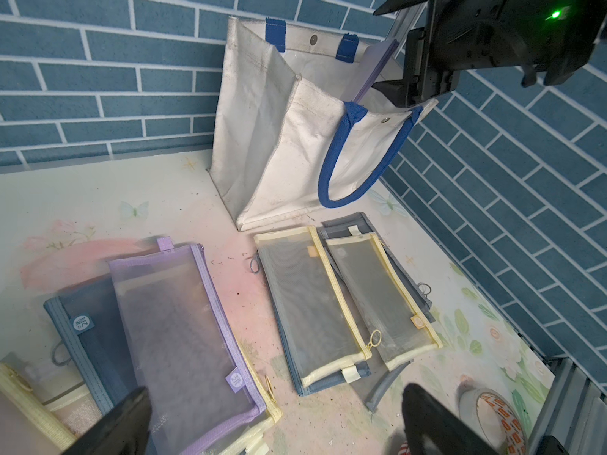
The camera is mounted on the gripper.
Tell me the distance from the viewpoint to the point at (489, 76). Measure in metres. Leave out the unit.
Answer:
0.584
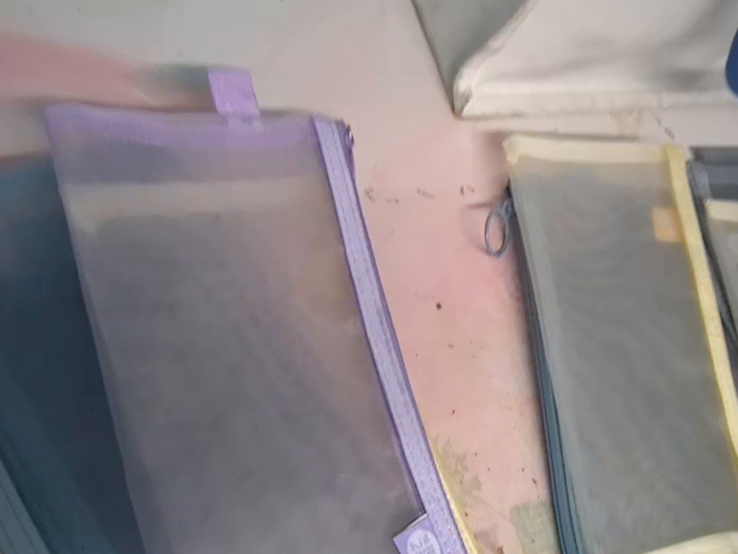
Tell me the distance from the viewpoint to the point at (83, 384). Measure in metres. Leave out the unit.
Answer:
0.260
